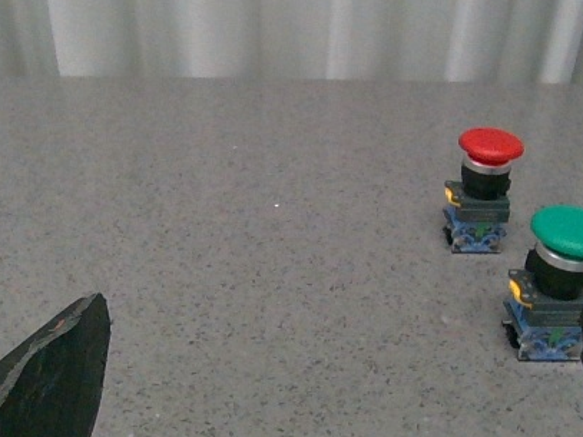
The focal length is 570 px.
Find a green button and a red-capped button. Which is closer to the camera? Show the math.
Green button: pixel (575, 232), depth ≈ 26.4 cm
Red-capped button: pixel (489, 146), depth ≈ 34.1 cm
Compare the depths: 26.4 < 34.1
Closer: green button
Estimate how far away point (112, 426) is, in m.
0.255
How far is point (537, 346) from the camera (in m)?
0.287
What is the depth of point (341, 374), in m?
0.283
